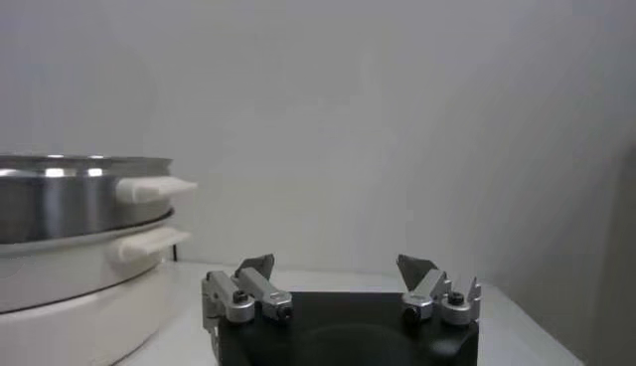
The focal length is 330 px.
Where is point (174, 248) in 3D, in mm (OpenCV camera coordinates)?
(-316, 131, 705)

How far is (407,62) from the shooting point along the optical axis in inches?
23.97

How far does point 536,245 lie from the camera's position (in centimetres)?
62.7

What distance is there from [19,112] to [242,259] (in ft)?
1.947

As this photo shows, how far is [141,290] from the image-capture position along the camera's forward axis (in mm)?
360

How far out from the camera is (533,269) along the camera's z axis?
0.633 meters

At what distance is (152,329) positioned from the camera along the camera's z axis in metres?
0.384

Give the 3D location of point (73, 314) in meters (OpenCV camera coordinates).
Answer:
(-0.225, 0.115, 0.295)

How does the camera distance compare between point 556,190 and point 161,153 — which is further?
point 161,153

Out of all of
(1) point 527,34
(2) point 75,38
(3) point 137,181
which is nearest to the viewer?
(3) point 137,181

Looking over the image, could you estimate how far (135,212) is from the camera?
1.111 ft

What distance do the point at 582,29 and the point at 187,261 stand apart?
87.3 centimetres

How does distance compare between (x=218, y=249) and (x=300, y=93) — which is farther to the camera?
(x=218, y=249)

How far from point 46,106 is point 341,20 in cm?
66.0

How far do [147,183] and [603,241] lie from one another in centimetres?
77.1

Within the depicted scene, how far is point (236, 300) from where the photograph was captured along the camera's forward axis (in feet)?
0.474

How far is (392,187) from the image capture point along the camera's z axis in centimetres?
63.8

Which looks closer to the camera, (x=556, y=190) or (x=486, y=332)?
(x=486, y=332)

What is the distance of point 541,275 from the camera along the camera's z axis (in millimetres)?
633

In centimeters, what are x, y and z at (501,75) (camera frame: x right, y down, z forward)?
(32.7, -20.3, 59.6)

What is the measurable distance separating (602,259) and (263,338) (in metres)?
0.746

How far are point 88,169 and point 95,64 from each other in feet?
1.736

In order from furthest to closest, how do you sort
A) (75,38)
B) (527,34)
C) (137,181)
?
(75,38) > (527,34) > (137,181)
